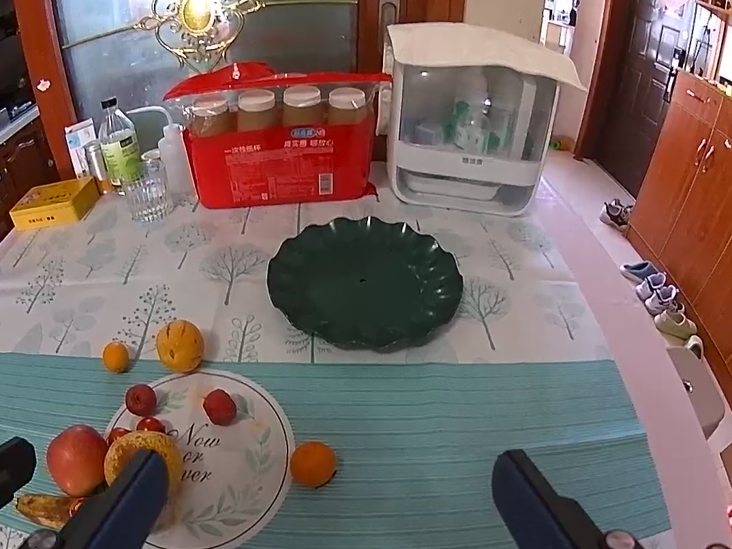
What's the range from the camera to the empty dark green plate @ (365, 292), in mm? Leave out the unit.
503

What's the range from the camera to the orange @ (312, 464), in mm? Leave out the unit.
334

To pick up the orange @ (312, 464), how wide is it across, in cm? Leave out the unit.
4.1

